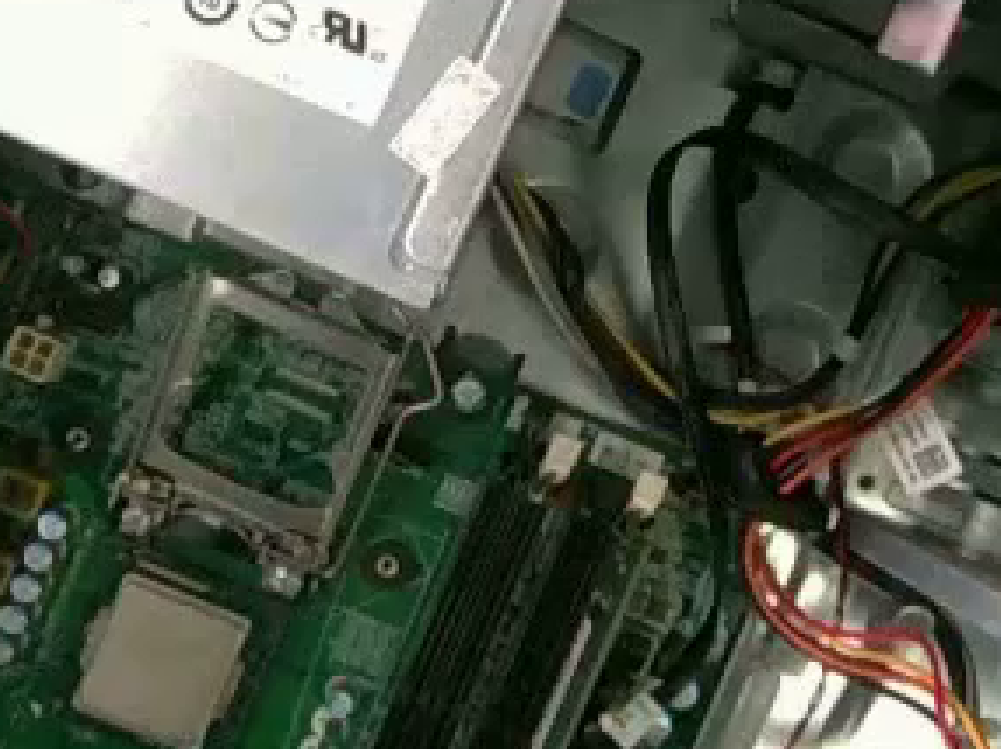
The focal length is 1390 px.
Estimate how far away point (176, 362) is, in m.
0.309
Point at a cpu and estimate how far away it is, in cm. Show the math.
Location: (159, 656)
Edges: (89, 626), (237, 692)
Apparent size = sqrt((237 - 89)^2 + (692 - 626)^2) = 162 px
Physical size: about 3.5 cm
Depth = focal length * physical size / apparent size = 1390 * 3.5 / 162 = 30.0 cm
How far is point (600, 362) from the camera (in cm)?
32.2
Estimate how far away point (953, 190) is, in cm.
32.3
